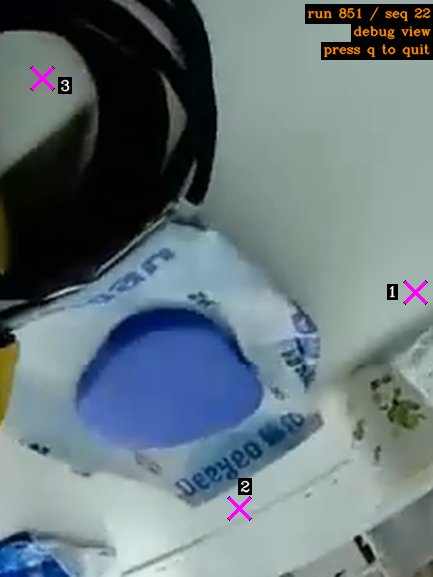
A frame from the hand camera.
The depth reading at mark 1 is 9.5 in.
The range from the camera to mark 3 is 4.0 in.
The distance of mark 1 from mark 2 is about 10.4 in.
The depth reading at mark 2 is 14.9 in.
